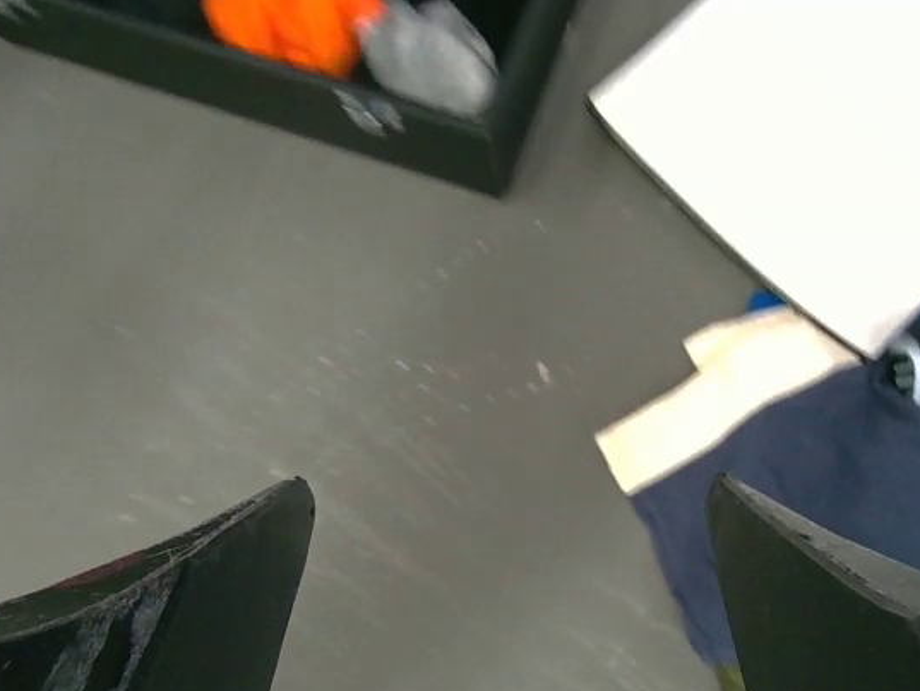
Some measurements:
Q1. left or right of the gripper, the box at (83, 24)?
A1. left

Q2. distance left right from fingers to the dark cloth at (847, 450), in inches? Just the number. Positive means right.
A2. +6.3

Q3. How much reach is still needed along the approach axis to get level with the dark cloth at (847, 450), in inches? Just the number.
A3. 4.4

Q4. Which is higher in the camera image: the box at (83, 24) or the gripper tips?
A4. the box at (83, 24)

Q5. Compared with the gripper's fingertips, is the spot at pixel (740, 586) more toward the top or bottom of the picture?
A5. bottom

